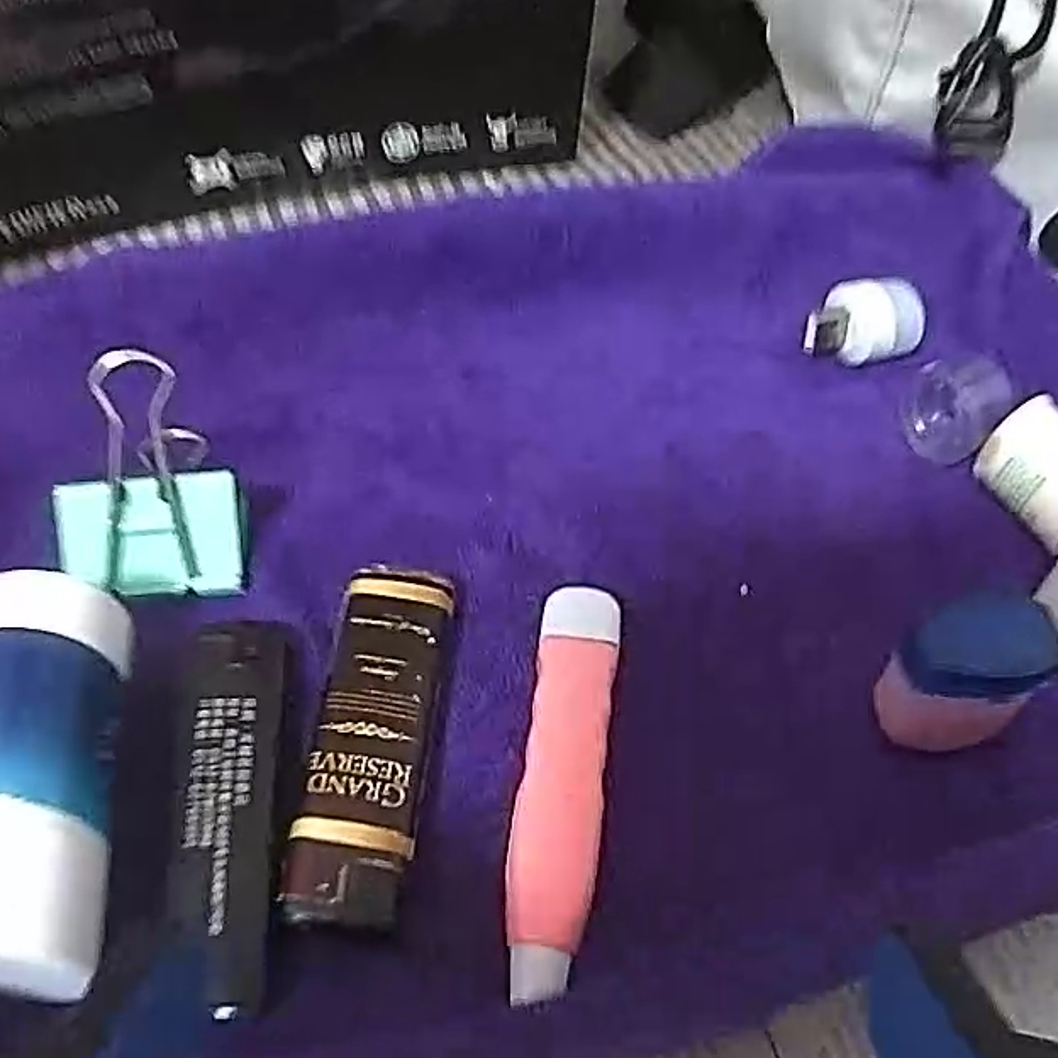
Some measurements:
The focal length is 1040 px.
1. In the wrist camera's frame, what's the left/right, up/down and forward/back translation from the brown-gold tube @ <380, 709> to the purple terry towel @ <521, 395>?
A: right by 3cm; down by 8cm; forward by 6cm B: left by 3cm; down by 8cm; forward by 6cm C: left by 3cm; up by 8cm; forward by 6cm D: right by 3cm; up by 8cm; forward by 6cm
D
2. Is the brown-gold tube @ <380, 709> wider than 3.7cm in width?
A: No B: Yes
A
